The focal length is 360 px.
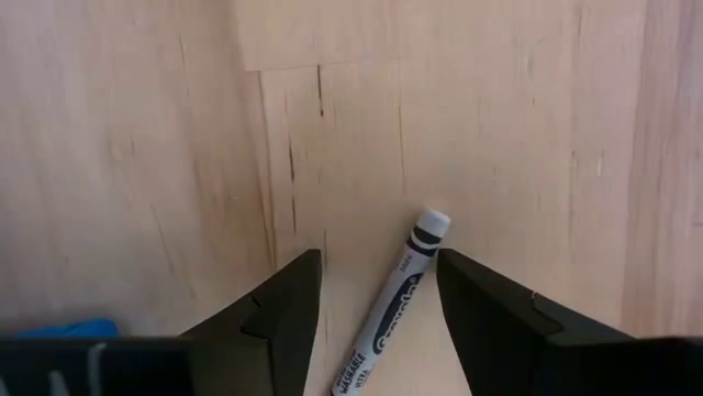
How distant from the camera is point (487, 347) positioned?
0.076 metres

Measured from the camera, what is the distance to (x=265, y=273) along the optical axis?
0.365 feet

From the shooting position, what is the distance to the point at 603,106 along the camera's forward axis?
0.334ft

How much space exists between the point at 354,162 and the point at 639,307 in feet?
0.338

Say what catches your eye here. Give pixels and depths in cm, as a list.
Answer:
- grey crayon [398,306]: 10.8 cm

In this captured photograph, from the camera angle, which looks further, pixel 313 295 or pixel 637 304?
pixel 637 304

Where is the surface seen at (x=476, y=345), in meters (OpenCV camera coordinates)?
(0.029, 0.034, 0.081)

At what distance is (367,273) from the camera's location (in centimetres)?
11.1

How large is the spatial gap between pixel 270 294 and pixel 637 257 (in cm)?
11.3

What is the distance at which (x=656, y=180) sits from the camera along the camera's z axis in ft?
0.347

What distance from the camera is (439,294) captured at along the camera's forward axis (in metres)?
0.105

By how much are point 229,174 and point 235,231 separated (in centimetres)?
1.8

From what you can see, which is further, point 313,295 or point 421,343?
point 421,343

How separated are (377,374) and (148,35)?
12.4 cm

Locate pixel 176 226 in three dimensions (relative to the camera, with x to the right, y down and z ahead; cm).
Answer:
(-5.3, 0.8, 10.8)

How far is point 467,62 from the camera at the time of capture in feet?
0.327

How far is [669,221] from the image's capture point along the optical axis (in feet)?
0.355
